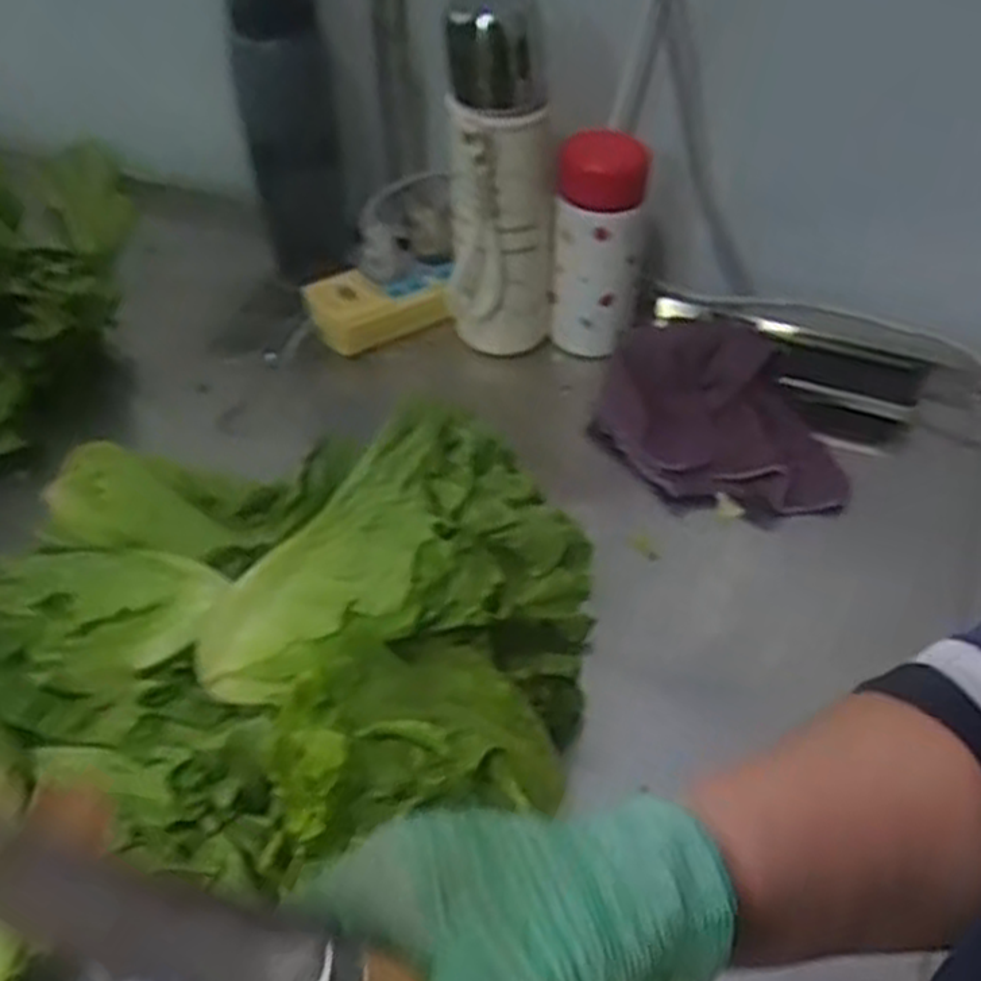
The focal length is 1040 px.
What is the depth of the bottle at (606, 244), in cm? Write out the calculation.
Opposite edges: (605, 128), (593, 360)
True span ≈ 17.3 cm
Span in pixels = √((605 - 593)² + (360 - 128)²) = 232 px
Depth = focal length × true span / span in pixels = 1040 × 17.3 / 232 = 77.6 cm
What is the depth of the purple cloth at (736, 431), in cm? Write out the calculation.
Opposite edges: (624, 336), (848, 501)
True span ≈ 19.8 cm
Span in pixels = √((848 - 624)² + (501 - 336)²) = 278 px
Depth = focal length × true span / span in pixels = 1040 × 19.8 / 278 = 74.1 cm
